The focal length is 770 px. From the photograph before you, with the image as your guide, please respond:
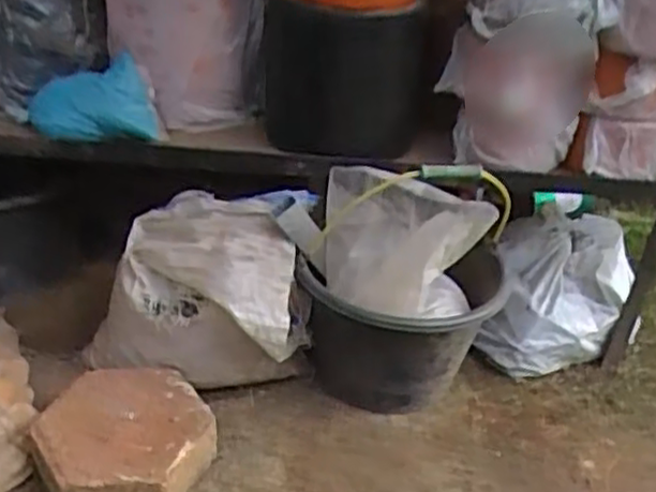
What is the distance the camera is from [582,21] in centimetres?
93.2

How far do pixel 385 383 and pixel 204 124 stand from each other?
0.44 m

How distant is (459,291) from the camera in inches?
44.10

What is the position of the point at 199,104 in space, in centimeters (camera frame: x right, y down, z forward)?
(-17.5, -19.3, 105.0)

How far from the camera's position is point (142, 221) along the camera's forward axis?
39.65 inches

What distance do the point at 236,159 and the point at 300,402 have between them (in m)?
0.36

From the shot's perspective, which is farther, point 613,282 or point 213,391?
point 613,282

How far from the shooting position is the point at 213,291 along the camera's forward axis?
3.087ft

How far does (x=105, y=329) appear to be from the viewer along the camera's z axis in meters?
1.03

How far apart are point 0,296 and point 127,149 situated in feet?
1.21

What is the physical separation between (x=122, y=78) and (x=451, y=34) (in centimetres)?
43.5

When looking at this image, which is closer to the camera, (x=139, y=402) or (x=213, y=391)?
(x=139, y=402)

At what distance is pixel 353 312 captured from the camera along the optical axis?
960mm

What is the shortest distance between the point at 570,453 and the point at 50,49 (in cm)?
86.2

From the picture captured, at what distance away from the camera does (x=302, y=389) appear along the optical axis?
3.621 feet

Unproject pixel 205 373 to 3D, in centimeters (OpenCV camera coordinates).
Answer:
(-16.5, 17.2, 103.1)

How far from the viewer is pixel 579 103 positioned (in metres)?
1.03

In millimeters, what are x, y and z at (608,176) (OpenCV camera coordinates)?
(375, -93, 1026)

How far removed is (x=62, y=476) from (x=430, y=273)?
0.49 metres

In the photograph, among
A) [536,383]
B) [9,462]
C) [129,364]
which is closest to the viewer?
[9,462]

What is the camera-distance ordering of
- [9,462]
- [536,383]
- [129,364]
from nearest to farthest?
[9,462]
[129,364]
[536,383]

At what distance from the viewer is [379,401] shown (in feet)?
3.57
